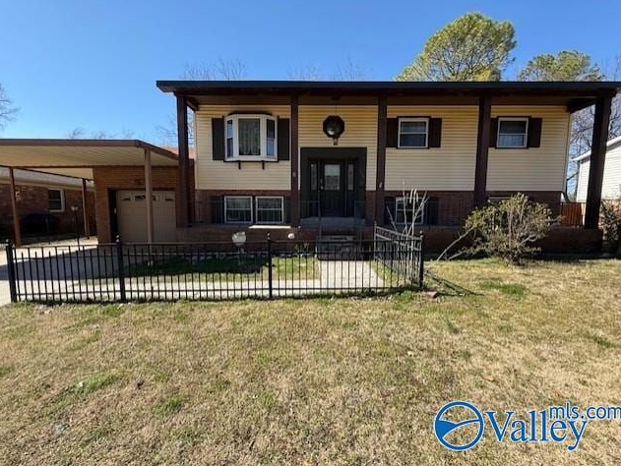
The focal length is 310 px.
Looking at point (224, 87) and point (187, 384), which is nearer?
point (187, 384)

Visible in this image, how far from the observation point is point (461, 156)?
11254 millimetres

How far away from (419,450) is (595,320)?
4029 mm

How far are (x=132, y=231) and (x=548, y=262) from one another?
14141 millimetres

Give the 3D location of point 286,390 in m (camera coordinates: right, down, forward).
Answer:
(-0.22, 1.48, 2.90)

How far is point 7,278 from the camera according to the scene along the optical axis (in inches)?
286

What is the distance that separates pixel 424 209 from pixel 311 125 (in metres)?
5.13

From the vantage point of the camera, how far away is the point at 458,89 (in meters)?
9.37

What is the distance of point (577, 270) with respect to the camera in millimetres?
7286

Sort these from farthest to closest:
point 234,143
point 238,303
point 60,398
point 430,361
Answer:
point 234,143
point 238,303
point 430,361
point 60,398

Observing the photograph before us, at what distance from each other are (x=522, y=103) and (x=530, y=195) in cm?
323

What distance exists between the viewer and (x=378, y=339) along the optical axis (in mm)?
3909

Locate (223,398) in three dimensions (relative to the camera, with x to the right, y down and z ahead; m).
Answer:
(-0.78, 1.48, 2.78)

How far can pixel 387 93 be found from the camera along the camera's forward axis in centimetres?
961

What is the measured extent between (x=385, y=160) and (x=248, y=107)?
17.0 ft

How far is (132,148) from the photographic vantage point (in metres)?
8.44

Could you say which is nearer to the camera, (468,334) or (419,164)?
(468,334)

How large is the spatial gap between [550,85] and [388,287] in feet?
27.4

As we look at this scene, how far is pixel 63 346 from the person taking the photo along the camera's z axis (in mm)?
3754

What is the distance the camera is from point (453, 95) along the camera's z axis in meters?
9.84

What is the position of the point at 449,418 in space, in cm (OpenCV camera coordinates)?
(113, 152, 254)

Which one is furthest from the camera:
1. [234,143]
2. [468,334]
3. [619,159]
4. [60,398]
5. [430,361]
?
[619,159]
